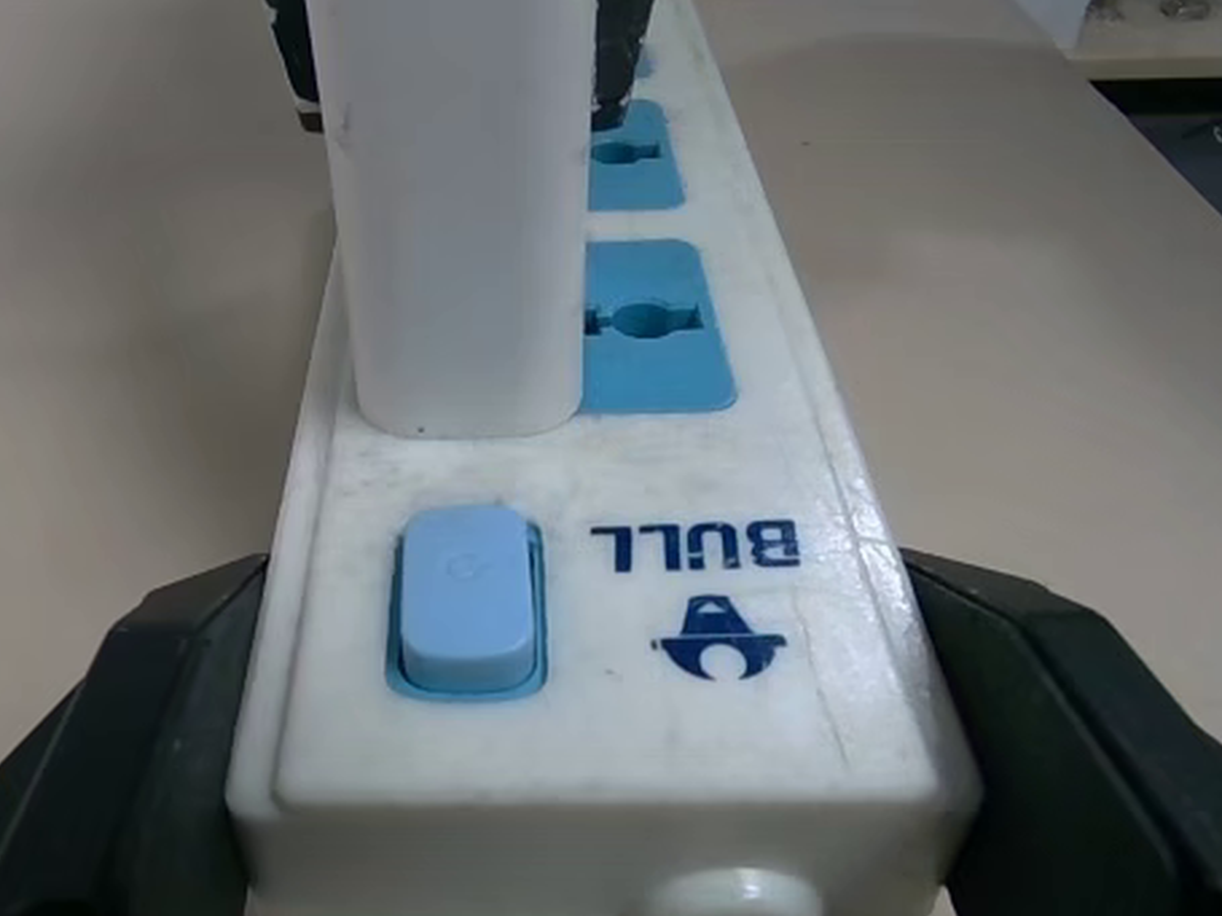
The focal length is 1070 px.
Q1. Counting items across the picture from one side, which side, left or right, should you count from for the blue switch at (x=463, y=589) to be counted after the power strip at (x=726, y=745)?
A1. right

Q2. Which is horizontally closer to the image's left edge, the blue switch at (x=463, y=589) or the power strip at (x=726, y=745)?
A2. the blue switch

Q3. If you slide a sheet of paper up over the printed photo from its bottom edge, which of the power strip at (x=726, y=745) or the blue switch at (x=463, y=589) gets hidden first?
A3. the power strip

